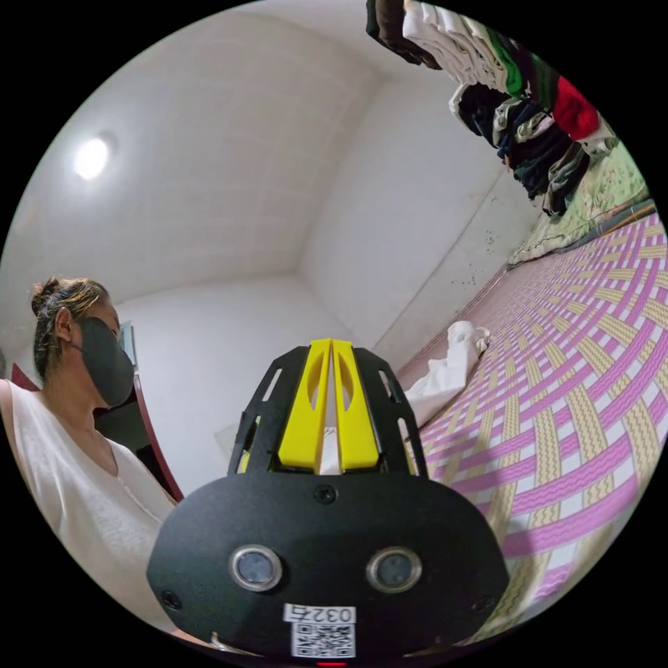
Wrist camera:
Q: Calculate the distance from point (438, 330) to point (248, 338). Give it in cm. Number only.
A: 187
Q: Report the depth value at point (298, 339). Give it in cm. Number only.
A: 210
Q: Give me the range from the camera to point (432, 188). Give it in cm. Number only.
A: 121
Q: Estimate the camera's range to point (438, 330). Give it in cm. Number only.
A: 167
Q: What's the distance from my viewpoint to point (208, 184)? Give it in cm. Number only.
A: 125
Q: How far back from the lens is point (360, 237)? Give it in cm. Number only.
A: 188
